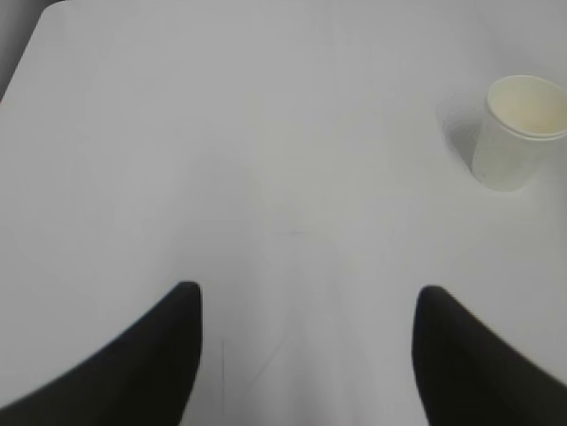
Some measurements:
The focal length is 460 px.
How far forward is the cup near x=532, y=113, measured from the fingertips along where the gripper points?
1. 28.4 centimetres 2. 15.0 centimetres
1

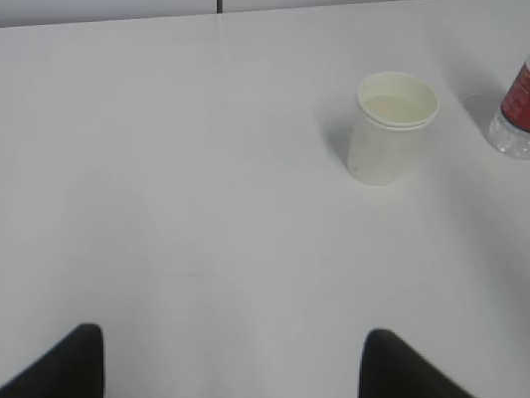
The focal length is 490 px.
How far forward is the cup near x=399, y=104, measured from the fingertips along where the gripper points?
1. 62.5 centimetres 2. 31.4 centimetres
2

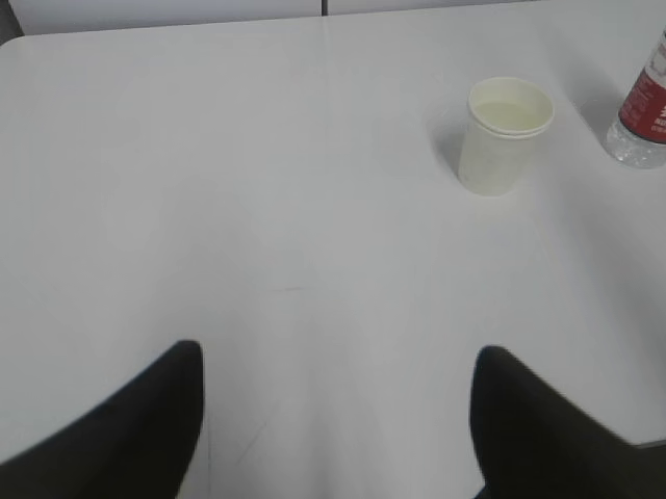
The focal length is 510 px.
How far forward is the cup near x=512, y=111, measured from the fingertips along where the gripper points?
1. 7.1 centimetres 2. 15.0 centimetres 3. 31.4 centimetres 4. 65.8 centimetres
3

